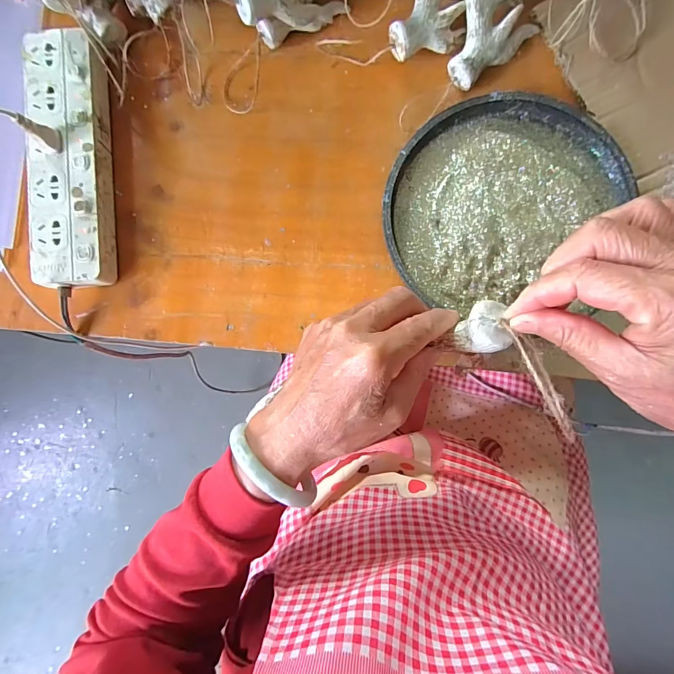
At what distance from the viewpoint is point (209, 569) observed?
0.798 ft

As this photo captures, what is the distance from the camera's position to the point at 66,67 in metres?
0.379

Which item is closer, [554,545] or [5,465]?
[554,545]

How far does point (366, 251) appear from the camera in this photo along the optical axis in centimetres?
38.3

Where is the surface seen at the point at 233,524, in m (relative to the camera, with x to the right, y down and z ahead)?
(-0.064, 0.116, 0.233)

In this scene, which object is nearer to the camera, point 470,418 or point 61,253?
point 61,253

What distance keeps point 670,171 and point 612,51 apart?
13.3cm

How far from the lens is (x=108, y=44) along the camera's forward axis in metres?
0.392

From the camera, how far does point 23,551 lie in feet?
3.225

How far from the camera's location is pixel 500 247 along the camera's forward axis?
0.366 meters

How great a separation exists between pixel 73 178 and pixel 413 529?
45.0 cm

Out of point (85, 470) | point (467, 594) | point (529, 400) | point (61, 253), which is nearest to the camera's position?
point (467, 594)

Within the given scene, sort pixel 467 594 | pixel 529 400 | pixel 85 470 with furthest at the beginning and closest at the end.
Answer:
pixel 85 470
pixel 529 400
pixel 467 594

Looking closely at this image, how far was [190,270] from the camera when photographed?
38.9 cm

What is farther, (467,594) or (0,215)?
(0,215)

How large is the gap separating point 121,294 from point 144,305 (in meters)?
0.026

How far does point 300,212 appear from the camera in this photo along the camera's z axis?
1.272ft

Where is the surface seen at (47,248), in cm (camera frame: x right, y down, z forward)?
(-27.7, -8.5, 36.5)

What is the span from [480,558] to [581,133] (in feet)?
1.303

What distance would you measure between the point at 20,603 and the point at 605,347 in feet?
4.836

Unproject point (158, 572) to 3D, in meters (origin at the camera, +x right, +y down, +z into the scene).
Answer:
(-0.117, 0.154, 0.247)

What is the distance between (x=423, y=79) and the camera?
0.392 m

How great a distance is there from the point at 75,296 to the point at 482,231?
40.8 centimetres
